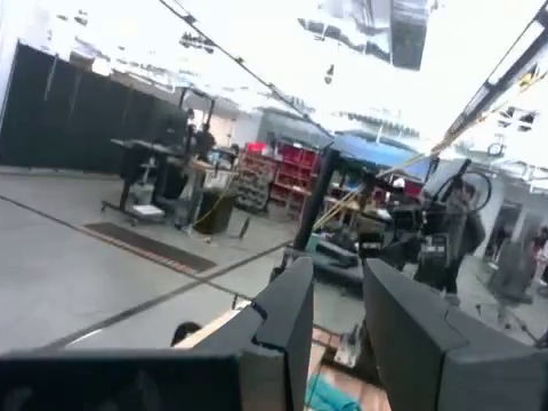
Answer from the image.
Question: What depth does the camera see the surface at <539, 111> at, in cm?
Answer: The camera is 374.1 centimetres from the surface at <539, 111>.

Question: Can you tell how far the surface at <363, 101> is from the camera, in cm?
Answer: The camera is 440.7 centimetres from the surface at <363, 101>.

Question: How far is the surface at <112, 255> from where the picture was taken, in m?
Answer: I'd estimate 3.018 metres.

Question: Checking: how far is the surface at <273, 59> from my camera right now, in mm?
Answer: Depth: 4538 millimetres.

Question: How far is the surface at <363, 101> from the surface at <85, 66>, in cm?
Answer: roughly 334.0 centimetres

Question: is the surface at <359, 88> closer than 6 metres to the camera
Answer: yes

